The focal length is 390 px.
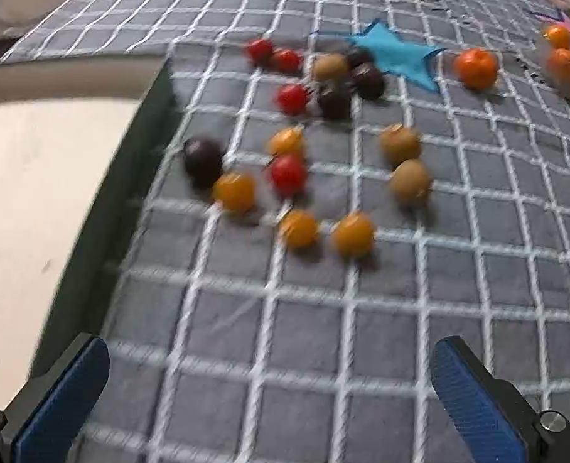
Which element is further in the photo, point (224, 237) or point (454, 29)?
point (454, 29)

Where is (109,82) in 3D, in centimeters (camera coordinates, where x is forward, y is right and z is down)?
(26.1, -13.4, -11.5)

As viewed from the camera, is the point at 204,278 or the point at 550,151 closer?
the point at 204,278

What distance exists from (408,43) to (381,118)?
0.133 metres

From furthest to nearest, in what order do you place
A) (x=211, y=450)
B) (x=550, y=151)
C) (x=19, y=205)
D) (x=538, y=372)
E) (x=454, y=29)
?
1. (x=454, y=29)
2. (x=550, y=151)
3. (x=19, y=205)
4. (x=538, y=372)
5. (x=211, y=450)

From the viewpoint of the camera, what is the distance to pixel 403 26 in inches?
13.87

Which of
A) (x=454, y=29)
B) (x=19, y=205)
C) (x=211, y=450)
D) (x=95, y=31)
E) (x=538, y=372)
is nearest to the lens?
(x=211, y=450)

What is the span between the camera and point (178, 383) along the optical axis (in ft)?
0.534

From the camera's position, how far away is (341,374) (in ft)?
0.559

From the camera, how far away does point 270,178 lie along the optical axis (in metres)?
0.217

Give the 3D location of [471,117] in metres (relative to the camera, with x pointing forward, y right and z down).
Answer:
(0.277, 0.151, -0.091)

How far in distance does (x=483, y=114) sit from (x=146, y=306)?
0.286 meters

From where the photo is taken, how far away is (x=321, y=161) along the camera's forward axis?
0.240 meters

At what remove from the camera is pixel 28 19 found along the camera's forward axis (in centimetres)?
98.9

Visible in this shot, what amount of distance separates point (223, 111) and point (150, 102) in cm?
5.5

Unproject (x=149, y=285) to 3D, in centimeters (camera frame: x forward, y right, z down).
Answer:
(18.8, -6.9, 2.8)

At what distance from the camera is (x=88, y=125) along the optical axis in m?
0.245

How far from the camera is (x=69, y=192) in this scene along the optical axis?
8.36 inches

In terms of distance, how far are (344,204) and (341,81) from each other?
4.30 inches

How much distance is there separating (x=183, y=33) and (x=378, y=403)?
339 millimetres

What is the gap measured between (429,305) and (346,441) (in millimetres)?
82

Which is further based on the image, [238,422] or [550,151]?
[550,151]

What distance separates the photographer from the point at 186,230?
0.678 ft
